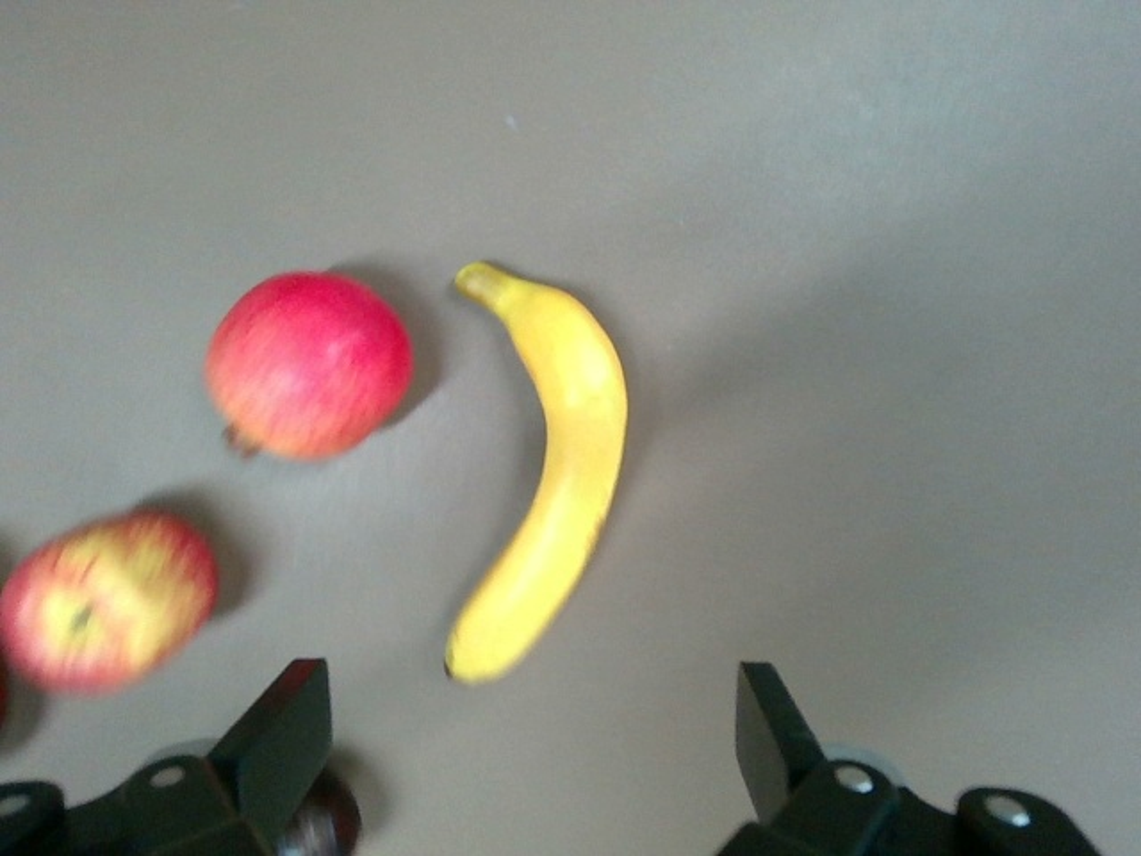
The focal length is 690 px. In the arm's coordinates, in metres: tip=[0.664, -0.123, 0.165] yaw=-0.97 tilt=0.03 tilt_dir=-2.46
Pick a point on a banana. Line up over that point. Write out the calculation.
Banana: pixel (553, 480)
Going straight down, the gripper lands at: (551, 543)
Offset right in the image: about 0.001 m
Offset up in the image: about 0.027 m
Image right, in the arm's axes = (cos(yaw), sin(yaw)) = (cos(-0.97), sin(-0.97)) = (0.565, -0.825)
Image up, in the arm's axes = (-sin(yaw), cos(yaw)) = (0.825, 0.565)
Move = offset right * image right + offset up * image up = 0.001 * (0.565, -0.825) + 0.027 * (0.825, 0.565) = (0.023, 0.014) m
Goal = tip + move = (0.664, -0.123) + (0.023, 0.014) = (0.687, -0.109) m
Length of the move = sqrt(0.023^2 + 0.014^2) = 0.027 m
Already lined up (within 0.02 m)? 0.027 >= 0.02, so no
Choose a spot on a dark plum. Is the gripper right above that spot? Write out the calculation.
Dark plum: pixel (323, 824)
Going straight down, the gripper lands at: (551, 543)
Offset right in the image: about -0.109 m
Offset up in the image: about -0.133 m
Image right, in the arm's axes = (cos(yaw), sin(yaw)) = (cos(-0.97), sin(-0.97)) = (0.565, -0.825)
Image up, in the arm's axes = (-sin(yaw), cos(yaw)) = (0.825, 0.565)
Move = offset right * image right + offset up * image up = -0.109 * (0.565, -0.825) + (-0.133) * (0.825, 0.565) = (-0.171, 0.015) m
Goal = tip + move = (0.664, -0.123) + (-0.171, 0.015) = (0.493, -0.108) m
Length of the move = sqrt((-0.171)^2 + 0.015^2) = 0.172 m
Lined up (within 0.02 m)? 0.172 >= 0.02, so no
